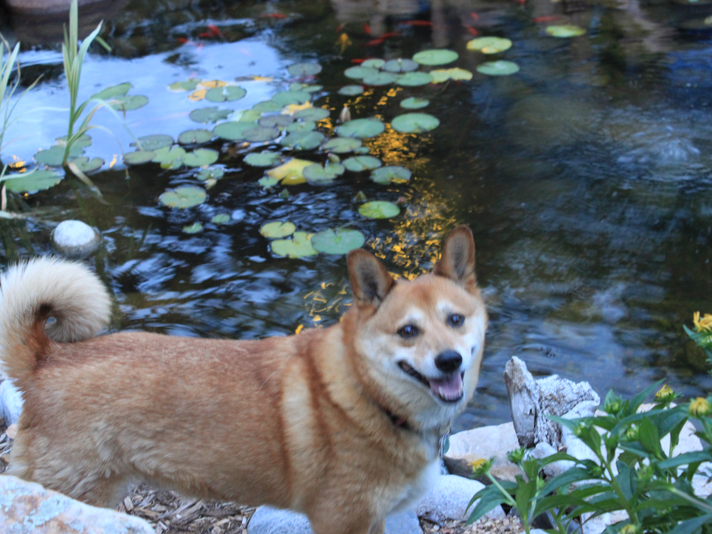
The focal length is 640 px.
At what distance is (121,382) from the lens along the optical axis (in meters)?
2.54

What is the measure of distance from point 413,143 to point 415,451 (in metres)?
4.53

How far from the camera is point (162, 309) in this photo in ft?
15.6

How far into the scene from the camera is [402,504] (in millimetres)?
2617

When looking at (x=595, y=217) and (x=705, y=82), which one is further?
(x=705, y=82)

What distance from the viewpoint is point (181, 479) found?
2602mm

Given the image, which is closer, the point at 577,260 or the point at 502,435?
the point at 502,435

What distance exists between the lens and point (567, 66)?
25.7ft

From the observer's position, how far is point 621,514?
110 inches

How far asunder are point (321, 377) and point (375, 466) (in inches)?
16.7

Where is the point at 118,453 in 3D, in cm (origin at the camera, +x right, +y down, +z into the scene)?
(-94, 74, 251)

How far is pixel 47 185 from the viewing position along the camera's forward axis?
5874 mm

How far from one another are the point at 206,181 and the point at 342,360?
12.6 ft

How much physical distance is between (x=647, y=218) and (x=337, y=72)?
423 cm

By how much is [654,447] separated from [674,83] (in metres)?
6.84

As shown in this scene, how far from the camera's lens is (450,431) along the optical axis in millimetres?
3312

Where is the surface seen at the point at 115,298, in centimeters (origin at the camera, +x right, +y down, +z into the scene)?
(-184, 24, 485)

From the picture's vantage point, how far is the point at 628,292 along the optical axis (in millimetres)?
4720

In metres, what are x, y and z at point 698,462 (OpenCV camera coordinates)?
(0.88, 0.51, 1.65)

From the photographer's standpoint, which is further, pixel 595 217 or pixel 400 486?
pixel 595 217

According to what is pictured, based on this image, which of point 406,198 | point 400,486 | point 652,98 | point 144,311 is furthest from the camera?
point 652,98

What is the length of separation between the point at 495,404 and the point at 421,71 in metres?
5.10

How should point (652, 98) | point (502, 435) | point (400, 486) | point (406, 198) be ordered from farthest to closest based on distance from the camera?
point (652, 98) > point (406, 198) > point (502, 435) > point (400, 486)
